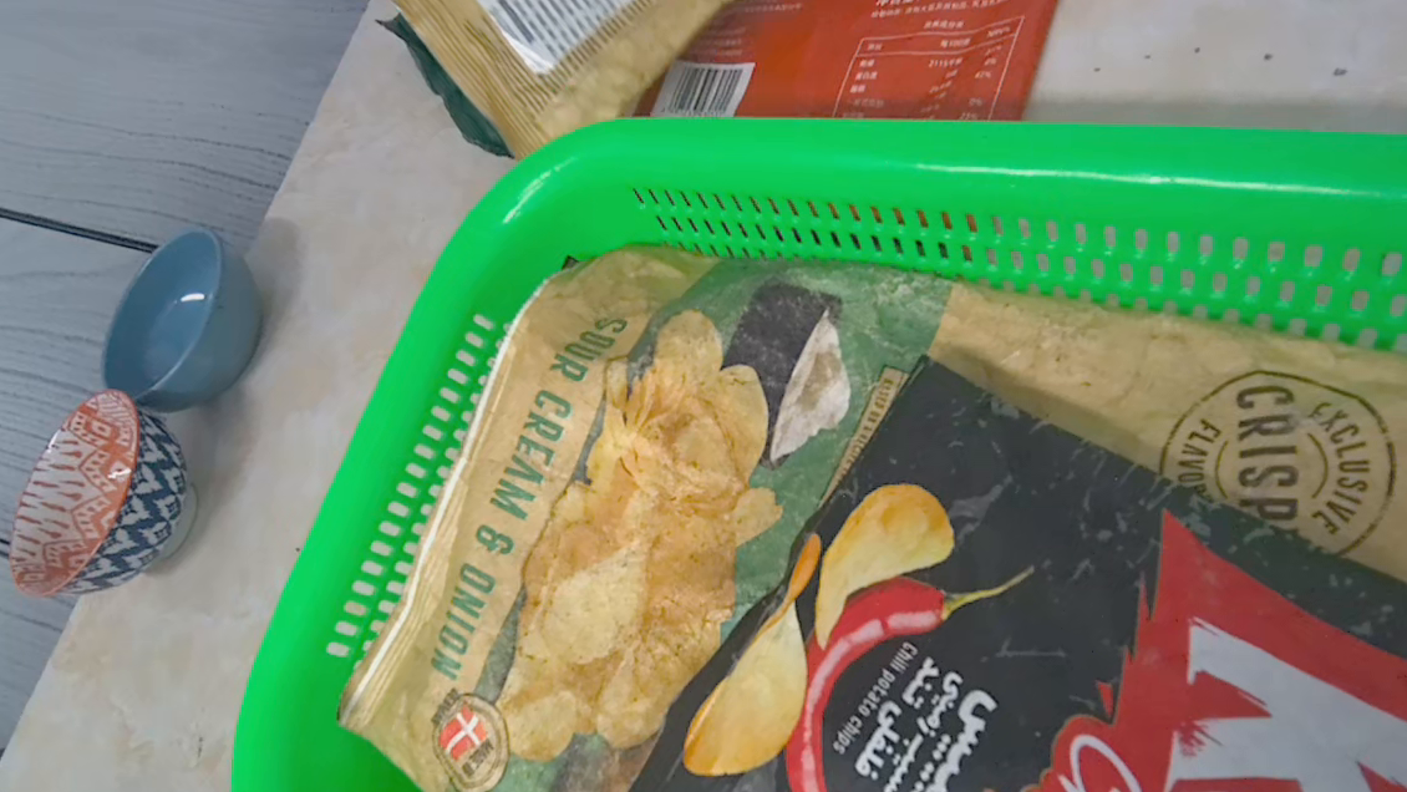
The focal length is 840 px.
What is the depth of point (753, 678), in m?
0.209
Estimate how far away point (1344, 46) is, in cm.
27.2
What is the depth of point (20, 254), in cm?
53.2
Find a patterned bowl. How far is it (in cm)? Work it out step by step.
Position in the image: (95, 548)
Opposite edges: (31, 594), (166, 428)
Apparent span = √((166 − 31)² + (594 − 428)²) = 214 px
Real span ≈ 11.6 cm
Depth = focal length × real span / apparent span = 840 × 11.6 / 214 = 45.5 cm
